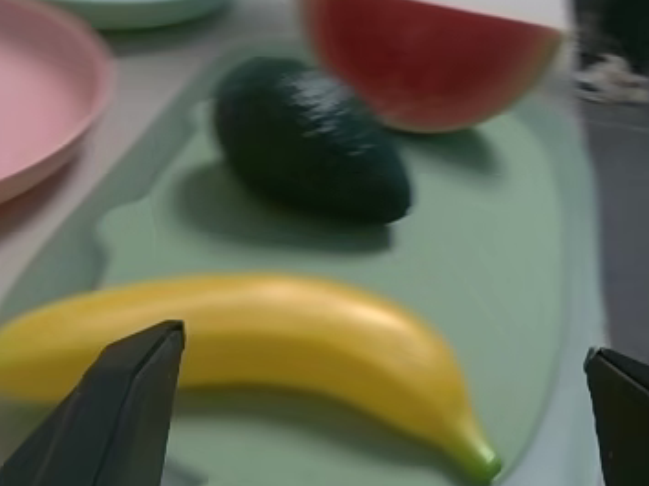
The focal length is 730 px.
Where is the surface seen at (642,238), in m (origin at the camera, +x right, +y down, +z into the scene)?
(0.737, -0.009, 1.681)

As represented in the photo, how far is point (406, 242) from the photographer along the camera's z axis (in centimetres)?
31.7

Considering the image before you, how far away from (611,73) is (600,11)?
188mm

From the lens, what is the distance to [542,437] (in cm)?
24.1

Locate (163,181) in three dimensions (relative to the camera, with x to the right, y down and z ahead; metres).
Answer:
(-0.072, -0.027, 0.326)

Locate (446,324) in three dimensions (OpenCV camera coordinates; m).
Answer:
(0.048, 0.032, 0.280)

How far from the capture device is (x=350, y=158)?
30.1 centimetres

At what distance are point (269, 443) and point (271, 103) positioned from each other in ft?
0.463

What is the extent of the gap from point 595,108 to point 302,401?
2.118 m

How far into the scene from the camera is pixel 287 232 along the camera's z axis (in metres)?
0.311

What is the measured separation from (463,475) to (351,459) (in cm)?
3.6

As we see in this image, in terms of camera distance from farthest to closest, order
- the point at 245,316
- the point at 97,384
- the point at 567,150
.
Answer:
the point at 567,150 → the point at 245,316 → the point at 97,384

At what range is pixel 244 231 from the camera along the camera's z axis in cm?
30.7

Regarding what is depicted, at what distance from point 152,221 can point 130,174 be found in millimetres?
36

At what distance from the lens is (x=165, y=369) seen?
0.367 feet

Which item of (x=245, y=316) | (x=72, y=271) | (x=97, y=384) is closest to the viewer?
(x=97, y=384)

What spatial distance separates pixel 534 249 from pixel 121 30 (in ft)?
0.880

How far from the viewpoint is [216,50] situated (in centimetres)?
43.1

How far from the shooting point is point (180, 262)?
0.942ft

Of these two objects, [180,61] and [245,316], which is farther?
[180,61]

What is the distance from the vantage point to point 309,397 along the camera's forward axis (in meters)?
0.239

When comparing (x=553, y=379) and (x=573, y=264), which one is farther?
(x=573, y=264)

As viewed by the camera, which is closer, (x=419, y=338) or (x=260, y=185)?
(x=419, y=338)
